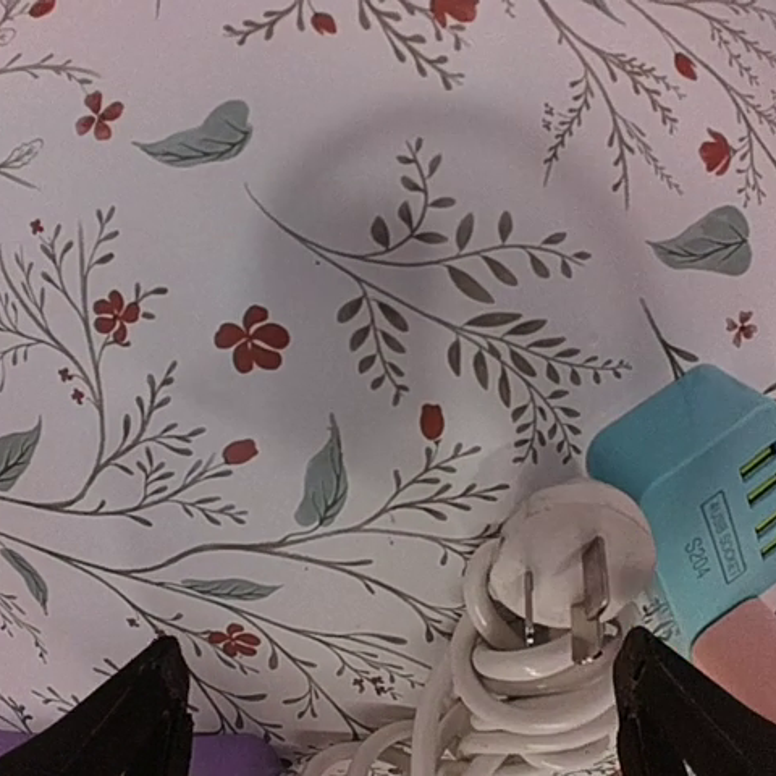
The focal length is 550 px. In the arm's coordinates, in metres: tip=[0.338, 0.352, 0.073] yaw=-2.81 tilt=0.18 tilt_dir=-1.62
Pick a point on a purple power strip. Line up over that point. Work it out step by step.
Purple power strip: at (219, 755)
Where the gripper would land: (386, 527)
Gap right in the image ≈ -0.065 m
Gap up in the image ≈ -0.097 m
Image right, in the arm's axes = (cos(yaw), sin(yaw)) = (cos(-2.81), sin(-2.81)) = (-0.946, -0.326)
Image up, in the arm's axes = (-sin(yaw), cos(yaw)) = (0.326, -0.946)
Move = gap right × image right + gap up × image up = -0.065 × (-0.946, -0.326) + (-0.097) × (0.326, -0.946) = (0.030, 0.113) m
New position = tip + move = (0.338, 0.352) + (0.030, 0.113) = (0.368, 0.465) m
Length of the move = √(0.030² + 0.113²) = 0.117 m
Lined up before the move (within 0.02 m)? 0.117 ≥ 0.02, so no
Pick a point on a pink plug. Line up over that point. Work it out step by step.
Pink plug: at (750, 653)
Where the gripper would land: (386, 527)
Gap right in the image ≈ 0.091 m
Gap up in the image ≈ -0.023 m
Image right, in the arm's axes = (cos(yaw), sin(yaw)) = (cos(-2.81), sin(-2.81)) = (-0.946, -0.326)
Image up, in the arm's axes = (-sin(yaw), cos(yaw)) = (0.326, -0.946)
Move = gap right × image right + gap up × image up = 0.091 × (-0.946, -0.326) + (-0.023) × (0.326, -0.946) = (-0.094, -0.008) m
New position = tip + move = (0.338, 0.352) + (-0.094, -0.008) = (0.244, 0.344) m
Length of the move = √((-0.094)² + (-0.008)²) = 0.094 m
Lined up before the move (within 0.02 m)? 0.094 ≥ 0.02, so no
